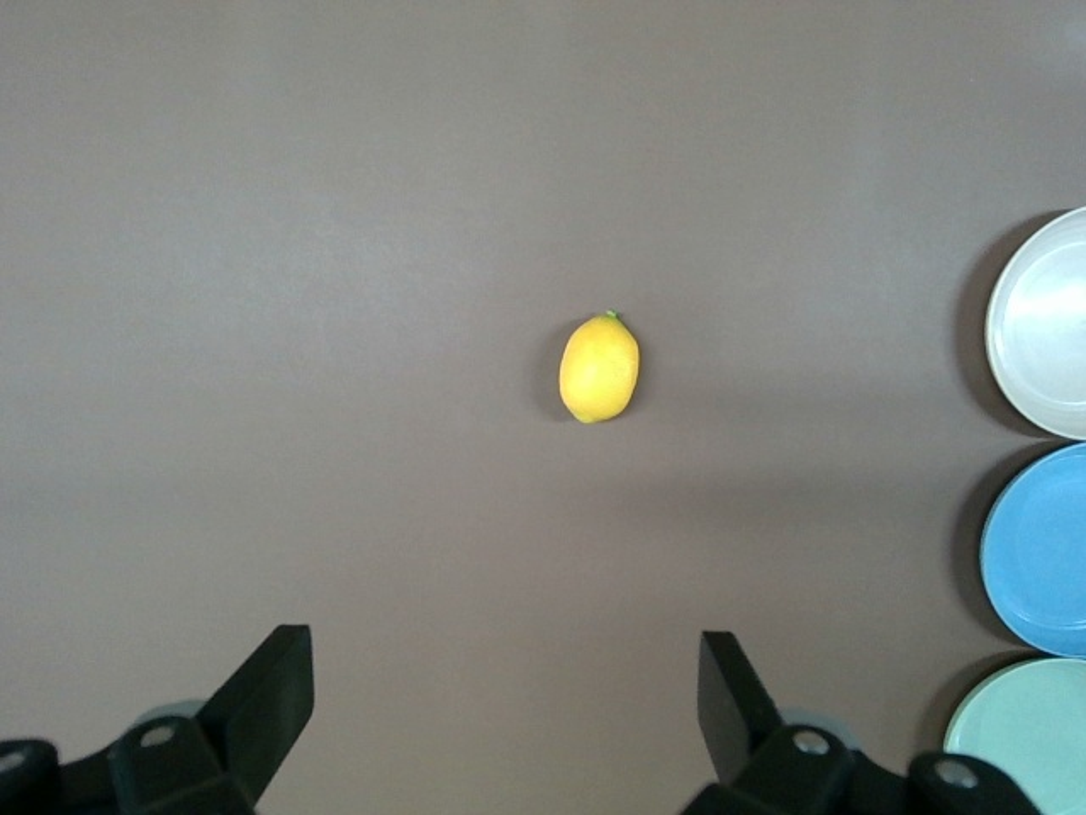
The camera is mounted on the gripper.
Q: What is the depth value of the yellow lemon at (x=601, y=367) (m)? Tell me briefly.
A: In camera coordinates, the yellow lemon at (x=601, y=367) has a depth of 0.516 m.
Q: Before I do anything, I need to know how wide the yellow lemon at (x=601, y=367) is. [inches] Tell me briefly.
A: The real-world width of the yellow lemon at (x=601, y=367) is close to 2.6 in.
